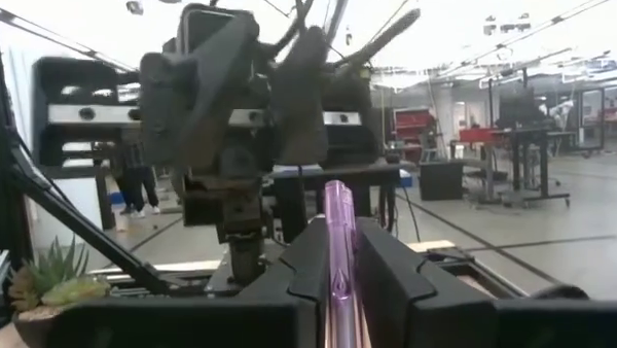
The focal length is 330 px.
Which is the far one, the spot at (394, 318) or the translucent purple pen at (337, 208)?
the translucent purple pen at (337, 208)
What depth does the camera see the spot at (592, 69) at? A rough figure will do.
4.4 meters
Between the spot at (470, 268) and the spot at (167, 87), which is at greater depth?
the spot at (470, 268)
What depth would a depth sensor at the camera report for the spot at (17, 59)? A rough figure will do.
3.4 meters
